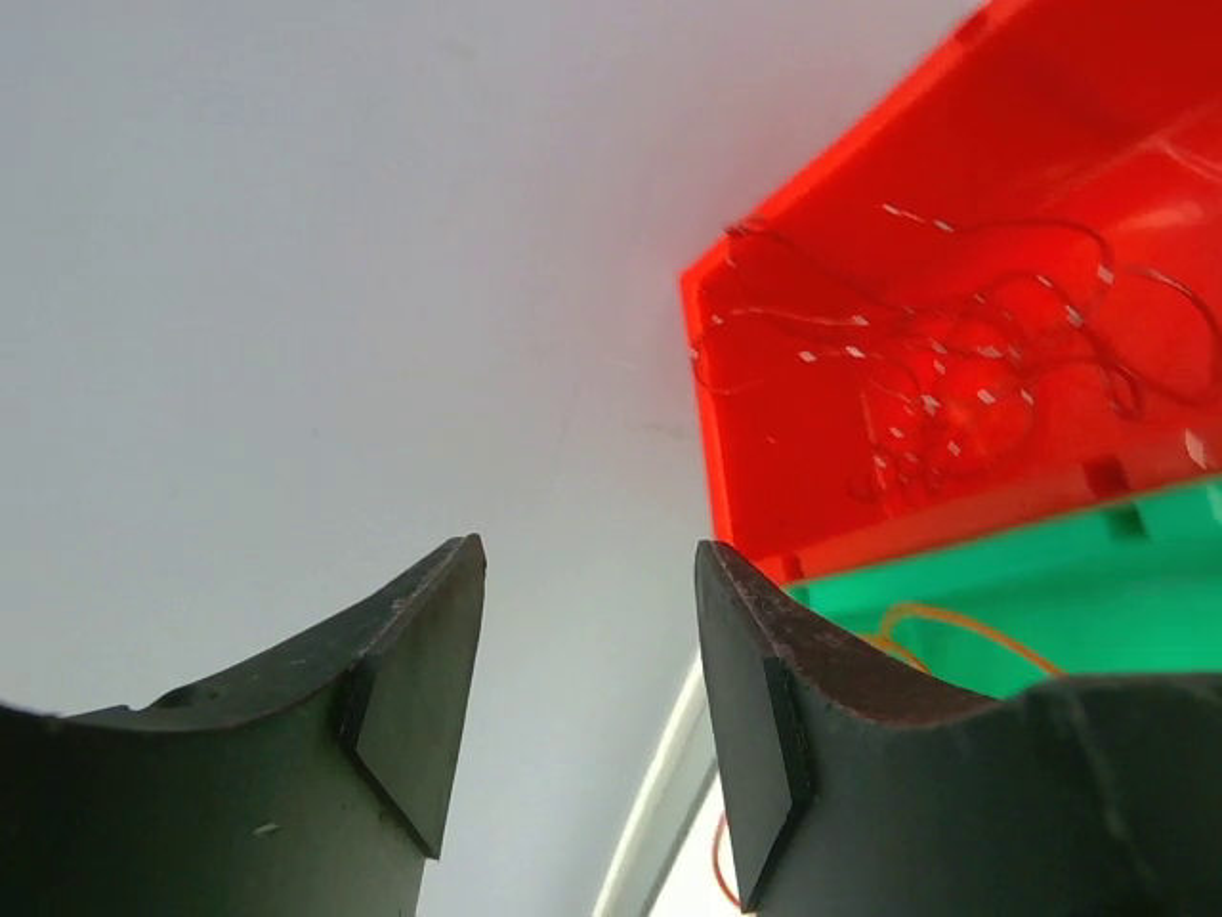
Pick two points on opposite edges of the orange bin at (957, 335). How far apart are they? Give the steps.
True span ≈ 12.1 cm
Edges: (951, 37), (951, 541)
Span in pixels = 541 - 37 = 504 px
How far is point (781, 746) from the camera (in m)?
0.074
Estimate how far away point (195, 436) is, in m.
0.222
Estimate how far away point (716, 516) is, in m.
0.244
